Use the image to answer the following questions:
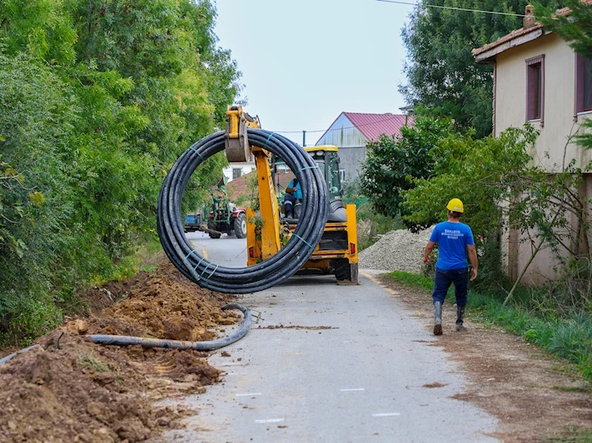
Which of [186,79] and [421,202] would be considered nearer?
[421,202]

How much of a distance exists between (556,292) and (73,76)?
9.22 m

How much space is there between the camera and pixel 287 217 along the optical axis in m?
19.8

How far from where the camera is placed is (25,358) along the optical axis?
694 cm

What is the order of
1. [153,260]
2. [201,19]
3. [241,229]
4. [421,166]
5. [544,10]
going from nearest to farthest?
[544,10], [421,166], [153,260], [201,19], [241,229]

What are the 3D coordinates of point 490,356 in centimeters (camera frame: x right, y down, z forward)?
(225, 156, 975)

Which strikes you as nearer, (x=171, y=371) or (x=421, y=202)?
(x=171, y=371)

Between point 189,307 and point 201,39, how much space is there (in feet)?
73.9

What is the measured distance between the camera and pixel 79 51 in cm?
1727

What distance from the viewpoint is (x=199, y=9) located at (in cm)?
3262

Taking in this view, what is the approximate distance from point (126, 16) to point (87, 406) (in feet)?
42.6

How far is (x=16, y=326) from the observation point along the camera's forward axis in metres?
11.1

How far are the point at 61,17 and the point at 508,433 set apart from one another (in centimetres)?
1075

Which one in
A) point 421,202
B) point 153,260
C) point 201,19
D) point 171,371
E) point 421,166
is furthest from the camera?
point 201,19

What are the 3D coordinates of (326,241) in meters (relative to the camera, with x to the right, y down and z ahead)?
(0.69, 0.45, 18.99)

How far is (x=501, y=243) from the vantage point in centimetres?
1833

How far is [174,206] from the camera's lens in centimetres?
1502

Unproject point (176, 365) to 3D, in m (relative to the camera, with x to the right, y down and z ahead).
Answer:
(-1.26, 1.51, 8.87)

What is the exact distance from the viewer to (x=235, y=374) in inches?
349

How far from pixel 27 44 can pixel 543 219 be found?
908 centimetres

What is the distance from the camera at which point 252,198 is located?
60.5ft

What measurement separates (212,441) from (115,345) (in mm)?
3374

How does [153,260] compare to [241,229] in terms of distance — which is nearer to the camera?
[153,260]
